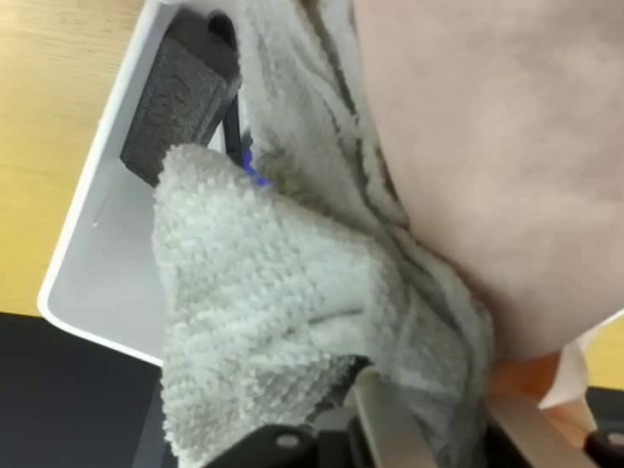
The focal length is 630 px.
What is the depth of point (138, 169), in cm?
47.4
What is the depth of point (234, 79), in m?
0.400
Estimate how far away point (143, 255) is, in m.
0.473
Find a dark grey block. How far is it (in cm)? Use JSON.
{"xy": [178, 98], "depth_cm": 41.3}
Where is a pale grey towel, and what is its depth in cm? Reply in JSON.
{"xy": [268, 282], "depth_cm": 14.3}
